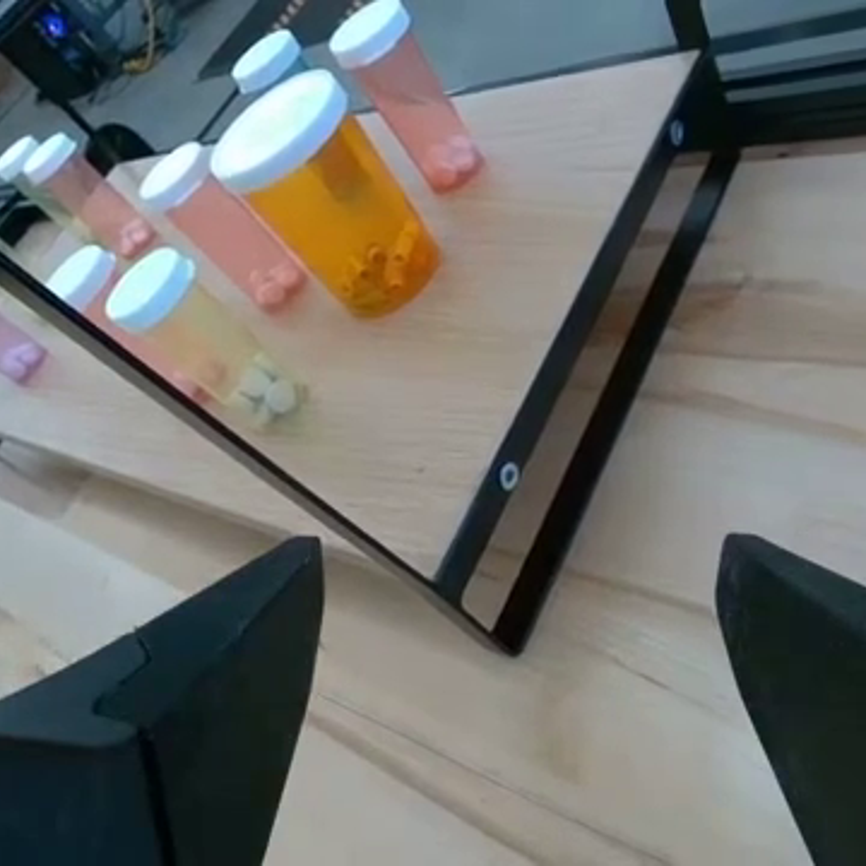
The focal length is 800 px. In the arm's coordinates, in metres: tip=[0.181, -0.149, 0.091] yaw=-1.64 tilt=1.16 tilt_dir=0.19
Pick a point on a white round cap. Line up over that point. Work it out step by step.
White round cap: at (280, 133)
Going straight down, the gripper lands at: (726, 787)
Error right in the image: about -0.045 m
Error up in the image: about 0.127 m
Image right, in the arm's axes = (cos(yaw), sin(yaw)) = (cos(-1.64), sin(-1.64)) = (-0.069, -0.998)
Image up, in the arm's axes = (-sin(yaw), cos(yaw)) = (0.998, -0.069)
Move = error right * image right + error up * image up = -0.045 * (-0.069, -0.998) + 0.127 * (0.998, -0.069) = (0.130, 0.036) m
Target = tip + move = (0.181, -0.149) + (0.130, 0.036) = (0.311, -0.113) m
Length of the move = sqrt(0.130^2 + 0.036^2) = 0.135 m
Lined up already (within 0.02 m)? 0.135 >= 0.02, so no
